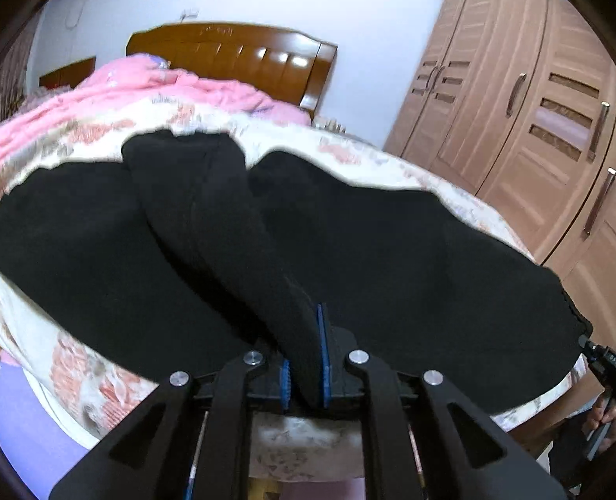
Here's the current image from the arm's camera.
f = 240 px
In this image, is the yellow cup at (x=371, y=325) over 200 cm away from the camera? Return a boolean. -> I don't see any yellow cup in this image.
Is the headboard at (x=238, y=54) nearer to the point the photo was taken from than the spot at pixel (x=499, y=263)? Return a boolean. -> False
